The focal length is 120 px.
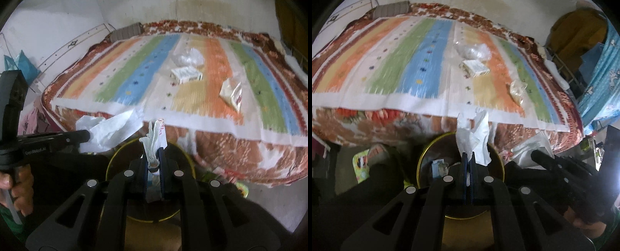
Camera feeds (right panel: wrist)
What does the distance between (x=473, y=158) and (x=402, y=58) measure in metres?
0.40

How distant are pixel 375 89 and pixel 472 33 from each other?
2.375ft

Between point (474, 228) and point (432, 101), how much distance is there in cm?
36.0

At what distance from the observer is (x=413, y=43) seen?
37.1cm

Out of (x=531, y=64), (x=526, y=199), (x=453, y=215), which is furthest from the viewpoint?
(x=531, y=64)

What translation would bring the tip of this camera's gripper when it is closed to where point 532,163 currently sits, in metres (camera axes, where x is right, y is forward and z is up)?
(0.098, 0.022, -0.018)

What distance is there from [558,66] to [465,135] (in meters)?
1.37

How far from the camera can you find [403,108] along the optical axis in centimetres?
24.6

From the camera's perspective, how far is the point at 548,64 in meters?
0.87

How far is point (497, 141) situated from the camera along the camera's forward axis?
1.240 ft

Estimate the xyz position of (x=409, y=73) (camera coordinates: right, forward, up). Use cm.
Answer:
(-17.2, 29.3, 16.1)

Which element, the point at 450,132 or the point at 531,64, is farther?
the point at 531,64

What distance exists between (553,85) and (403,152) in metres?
1.16

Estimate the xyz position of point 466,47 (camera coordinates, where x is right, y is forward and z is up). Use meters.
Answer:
(-0.007, 0.391, 0.312)

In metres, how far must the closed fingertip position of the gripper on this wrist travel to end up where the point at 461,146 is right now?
0.02

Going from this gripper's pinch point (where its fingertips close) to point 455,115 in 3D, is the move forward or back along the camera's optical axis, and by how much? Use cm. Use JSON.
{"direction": "forward", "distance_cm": 16.5}

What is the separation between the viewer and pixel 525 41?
89.1cm

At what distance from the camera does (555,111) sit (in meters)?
0.52

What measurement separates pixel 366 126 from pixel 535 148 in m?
0.41

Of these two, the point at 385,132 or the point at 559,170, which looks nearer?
the point at 559,170

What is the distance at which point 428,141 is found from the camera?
34.1 cm

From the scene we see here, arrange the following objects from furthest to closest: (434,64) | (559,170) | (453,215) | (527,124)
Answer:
(527,124), (434,64), (453,215), (559,170)

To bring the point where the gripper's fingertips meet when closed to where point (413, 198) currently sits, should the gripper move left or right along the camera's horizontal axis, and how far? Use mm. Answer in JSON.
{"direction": "left", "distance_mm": 33}

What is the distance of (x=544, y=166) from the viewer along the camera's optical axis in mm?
129

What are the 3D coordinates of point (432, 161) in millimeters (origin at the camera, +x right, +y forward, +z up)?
(-147, 469, -144)

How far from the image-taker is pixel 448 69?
35.2 cm
